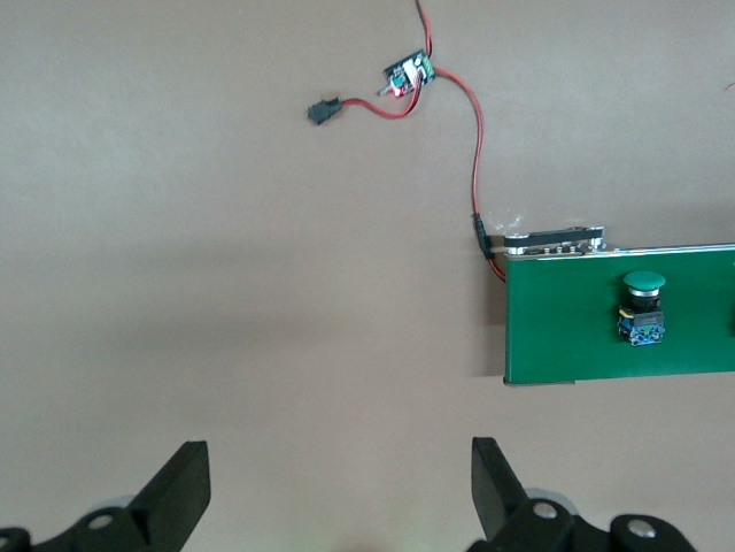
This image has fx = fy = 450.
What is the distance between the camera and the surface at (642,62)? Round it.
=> Somewhere near 0.50 m.
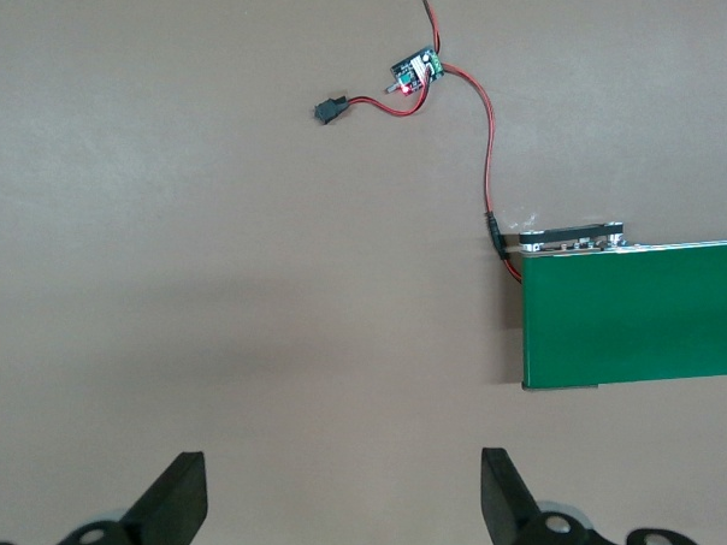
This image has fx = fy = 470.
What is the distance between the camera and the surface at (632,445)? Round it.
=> Somewhere near 0.59 m.
